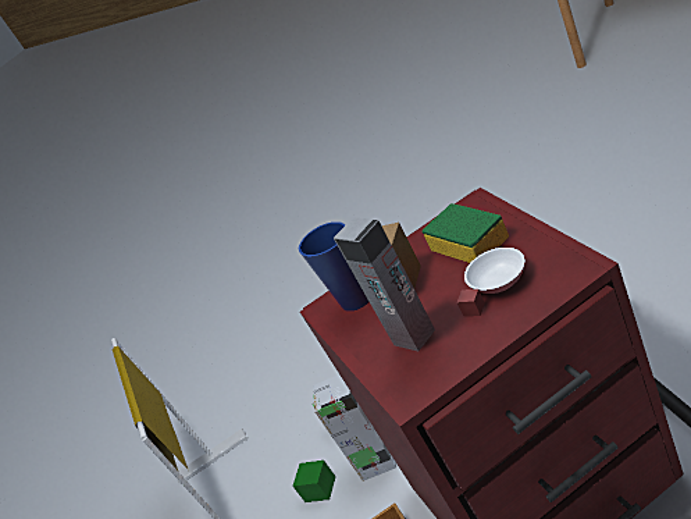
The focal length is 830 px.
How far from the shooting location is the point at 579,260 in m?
1.019

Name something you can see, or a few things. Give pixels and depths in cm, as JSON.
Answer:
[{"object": "box", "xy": [384, 283], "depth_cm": 96.3}, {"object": "block", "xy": [470, 302], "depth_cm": 101.2}, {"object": "sponge", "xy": [465, 233], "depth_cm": 110.6}]

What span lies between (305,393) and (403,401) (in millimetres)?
817

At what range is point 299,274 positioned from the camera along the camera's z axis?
84.03 inches

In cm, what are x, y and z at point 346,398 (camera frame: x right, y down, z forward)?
(0.3, 23.1, 137.9)

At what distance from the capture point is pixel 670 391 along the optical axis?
1.308 m

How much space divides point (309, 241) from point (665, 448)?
586mm

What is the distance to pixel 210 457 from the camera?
1.713 meters

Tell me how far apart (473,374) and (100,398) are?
1.372 meters

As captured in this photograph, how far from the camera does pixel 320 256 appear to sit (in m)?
1.083

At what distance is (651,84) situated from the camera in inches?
83.20

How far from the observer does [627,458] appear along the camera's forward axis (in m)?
1.113

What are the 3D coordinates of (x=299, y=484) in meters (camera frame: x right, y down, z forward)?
(-0.081, 0.402, 1.483)

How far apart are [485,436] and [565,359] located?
0.442 ft

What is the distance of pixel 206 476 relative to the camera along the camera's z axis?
5.549ft
